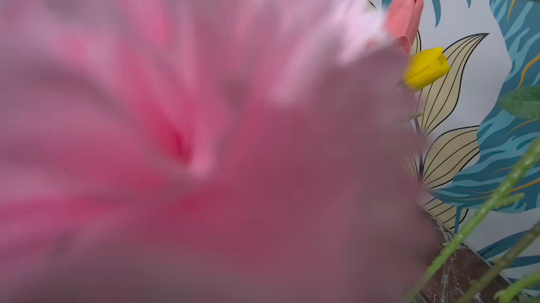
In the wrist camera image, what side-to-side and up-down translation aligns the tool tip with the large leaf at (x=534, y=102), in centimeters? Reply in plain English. 14.2 cm to the right and 5.5 cm up.
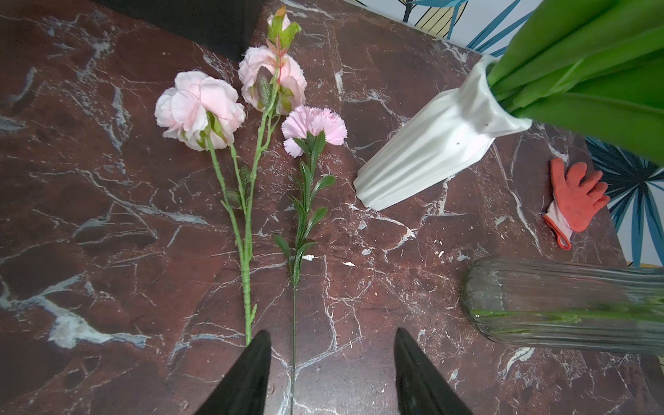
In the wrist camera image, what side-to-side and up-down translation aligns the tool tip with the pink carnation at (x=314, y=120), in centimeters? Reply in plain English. 1.7 cm to the left and 5.4 cm up.
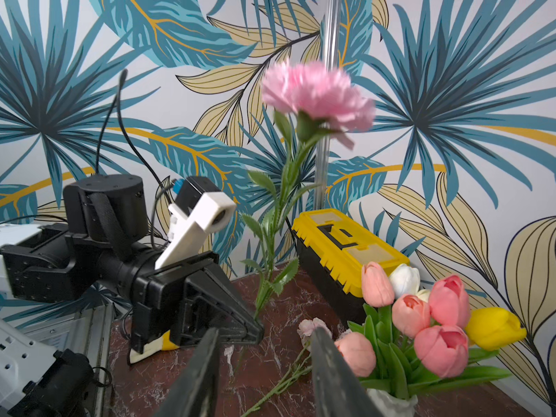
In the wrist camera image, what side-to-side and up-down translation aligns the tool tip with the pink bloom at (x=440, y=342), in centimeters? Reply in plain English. 14.9 cm to the right and 9.9 cm down.
